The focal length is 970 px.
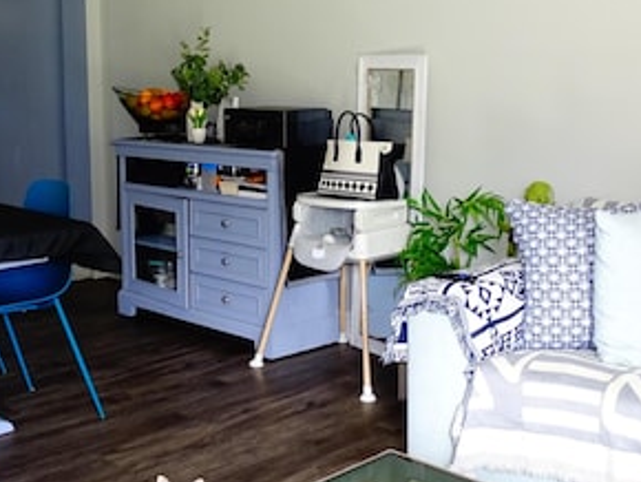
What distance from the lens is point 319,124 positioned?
4469mm

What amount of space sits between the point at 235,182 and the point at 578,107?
5.20ft

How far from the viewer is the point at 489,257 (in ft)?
13.2

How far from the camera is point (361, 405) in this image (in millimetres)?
3871

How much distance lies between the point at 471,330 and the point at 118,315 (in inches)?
105

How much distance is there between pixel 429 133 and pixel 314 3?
90 centimetres

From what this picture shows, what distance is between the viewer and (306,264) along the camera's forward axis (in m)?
4.28

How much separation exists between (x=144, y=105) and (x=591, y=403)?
291 cm

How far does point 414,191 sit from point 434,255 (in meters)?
0.62

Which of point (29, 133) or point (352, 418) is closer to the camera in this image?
point (352, 418)

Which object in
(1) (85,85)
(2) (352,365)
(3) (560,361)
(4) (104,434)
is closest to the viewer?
(3) (560,361)

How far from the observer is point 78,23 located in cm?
569

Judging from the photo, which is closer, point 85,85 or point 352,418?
point 352,418

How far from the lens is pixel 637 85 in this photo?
138 inches

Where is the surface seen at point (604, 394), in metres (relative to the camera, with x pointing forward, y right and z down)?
(2.67, 0.75, 0.40)

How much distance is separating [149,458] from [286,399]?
29.3 inches

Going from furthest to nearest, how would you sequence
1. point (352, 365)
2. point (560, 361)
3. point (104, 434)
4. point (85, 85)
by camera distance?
point (85, 85), point (352, 365), point (104, 434), point (560, 361)

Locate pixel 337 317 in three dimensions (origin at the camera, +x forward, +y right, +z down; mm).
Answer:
(4680, 74, 357)

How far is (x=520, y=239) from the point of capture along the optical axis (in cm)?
307

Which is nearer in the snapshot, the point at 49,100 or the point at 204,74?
the point at 204,74

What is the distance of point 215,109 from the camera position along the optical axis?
5.06 meters

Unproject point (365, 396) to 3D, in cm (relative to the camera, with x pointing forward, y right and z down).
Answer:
(393, 17, 61)

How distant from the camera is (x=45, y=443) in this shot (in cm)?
345
